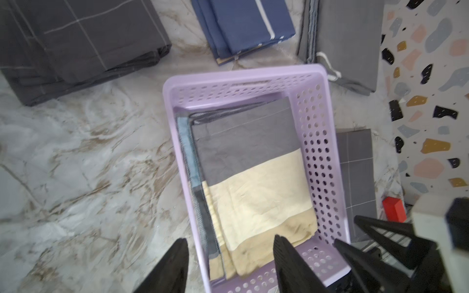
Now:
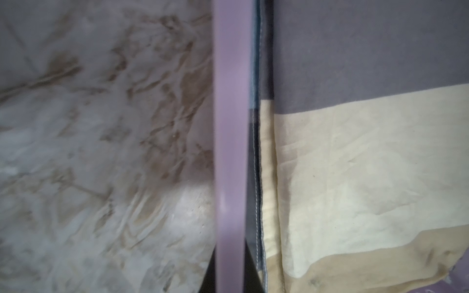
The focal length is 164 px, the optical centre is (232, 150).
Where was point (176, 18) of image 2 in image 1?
[151, 160]
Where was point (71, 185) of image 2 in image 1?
[99, 237]
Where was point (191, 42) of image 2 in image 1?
[157, 167]
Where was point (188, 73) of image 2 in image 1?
[156, 179]
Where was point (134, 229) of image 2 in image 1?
[129, 256]
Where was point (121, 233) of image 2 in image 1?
[122, 260]
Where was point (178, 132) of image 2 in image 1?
[152, 204]
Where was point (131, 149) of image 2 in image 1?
[130, 215]
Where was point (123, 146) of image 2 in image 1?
[126, 214]
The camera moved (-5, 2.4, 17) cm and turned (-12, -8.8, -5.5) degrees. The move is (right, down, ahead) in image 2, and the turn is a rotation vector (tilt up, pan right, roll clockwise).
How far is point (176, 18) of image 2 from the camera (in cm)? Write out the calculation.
In image 1: (151, 160)
Lens distortion: small, but non-square pixels can throw off triangulation
Depth ≈ 10.0 cm
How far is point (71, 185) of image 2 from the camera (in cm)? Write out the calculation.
In image 1: (99, 237)
Lens distortion: small, but non-square pixels can throw off triangulation
Depth ≈ 11.2 cm
